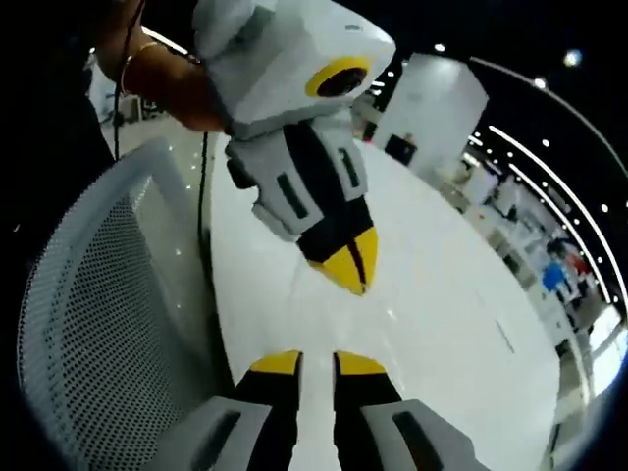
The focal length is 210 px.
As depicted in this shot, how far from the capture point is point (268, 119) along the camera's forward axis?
0.08 metres

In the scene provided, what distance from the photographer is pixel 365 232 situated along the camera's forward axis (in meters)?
0.14

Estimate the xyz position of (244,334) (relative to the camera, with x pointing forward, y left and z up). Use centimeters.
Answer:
(20.5, 7.7, -9.2)

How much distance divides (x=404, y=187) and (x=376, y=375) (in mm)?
890

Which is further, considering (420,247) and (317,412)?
(420,247)

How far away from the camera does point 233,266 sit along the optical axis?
26.4 centimetres

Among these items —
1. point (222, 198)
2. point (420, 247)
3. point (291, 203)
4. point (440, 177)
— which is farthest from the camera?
point (440, 177)

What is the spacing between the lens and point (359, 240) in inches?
5.32

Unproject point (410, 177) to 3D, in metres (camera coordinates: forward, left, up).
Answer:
(1.064, -0.553, 0.423)

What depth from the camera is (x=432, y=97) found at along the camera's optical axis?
158.7cm

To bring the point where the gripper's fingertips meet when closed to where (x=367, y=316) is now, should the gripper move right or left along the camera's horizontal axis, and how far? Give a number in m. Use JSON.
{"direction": "right", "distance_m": 0.062}

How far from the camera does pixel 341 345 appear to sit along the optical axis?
23.2 cm

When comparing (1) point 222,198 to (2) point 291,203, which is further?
(1) point 222,198

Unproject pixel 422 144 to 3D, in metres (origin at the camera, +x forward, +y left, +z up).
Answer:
(1.976, -1.257, 1.237)

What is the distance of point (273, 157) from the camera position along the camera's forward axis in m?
0.10

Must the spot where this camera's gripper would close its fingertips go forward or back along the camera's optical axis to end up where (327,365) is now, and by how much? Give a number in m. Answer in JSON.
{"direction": "forward", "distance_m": 0.081}

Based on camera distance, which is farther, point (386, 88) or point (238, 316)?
point (386, 88)

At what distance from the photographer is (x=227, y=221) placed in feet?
1.05

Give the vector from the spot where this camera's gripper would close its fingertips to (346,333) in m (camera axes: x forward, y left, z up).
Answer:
(0.120, -0.029, -0.051)

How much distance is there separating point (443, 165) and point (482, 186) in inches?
22.90

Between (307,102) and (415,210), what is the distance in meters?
0.69

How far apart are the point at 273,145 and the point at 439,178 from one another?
2.80m

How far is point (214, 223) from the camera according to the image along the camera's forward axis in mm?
307

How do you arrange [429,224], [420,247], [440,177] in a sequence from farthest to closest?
[440,177] > [429,224] > [420,247]

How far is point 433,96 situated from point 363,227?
8.486 feet

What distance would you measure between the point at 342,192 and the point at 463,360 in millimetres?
361

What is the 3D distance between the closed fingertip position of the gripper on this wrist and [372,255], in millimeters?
61
